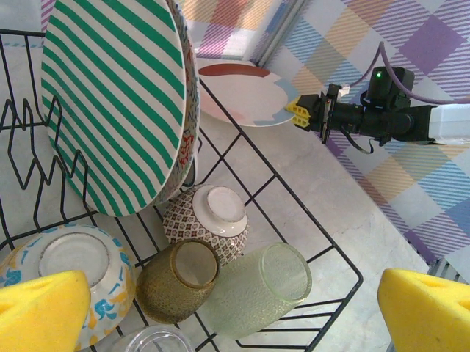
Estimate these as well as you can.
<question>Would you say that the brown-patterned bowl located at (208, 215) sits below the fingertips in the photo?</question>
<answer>no</answer>
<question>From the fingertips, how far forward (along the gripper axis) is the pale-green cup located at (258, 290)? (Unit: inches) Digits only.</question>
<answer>4.5</answer>
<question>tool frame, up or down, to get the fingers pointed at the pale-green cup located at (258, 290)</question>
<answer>down</answer>
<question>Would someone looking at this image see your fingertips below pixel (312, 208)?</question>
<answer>yes</answer>
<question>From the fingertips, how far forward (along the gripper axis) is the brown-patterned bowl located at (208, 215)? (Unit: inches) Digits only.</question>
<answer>8.4</answer>
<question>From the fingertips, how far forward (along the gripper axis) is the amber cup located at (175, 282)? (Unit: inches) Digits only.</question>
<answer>4.7</answer>
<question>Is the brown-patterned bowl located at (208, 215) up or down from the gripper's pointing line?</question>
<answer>down</answer>
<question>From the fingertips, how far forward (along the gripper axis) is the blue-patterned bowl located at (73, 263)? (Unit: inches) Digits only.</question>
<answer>4.5</answer>
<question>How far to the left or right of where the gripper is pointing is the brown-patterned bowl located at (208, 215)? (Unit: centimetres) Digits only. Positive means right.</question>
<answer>-2.6</answer>
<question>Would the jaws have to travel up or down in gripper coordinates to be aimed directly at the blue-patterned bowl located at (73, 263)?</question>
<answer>down</answer>
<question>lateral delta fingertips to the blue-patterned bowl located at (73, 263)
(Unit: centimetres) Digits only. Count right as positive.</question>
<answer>-13.2</answer>
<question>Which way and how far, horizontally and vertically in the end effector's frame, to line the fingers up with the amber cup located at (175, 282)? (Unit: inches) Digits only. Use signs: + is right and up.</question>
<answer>[-1.9, -4.8]</answer>
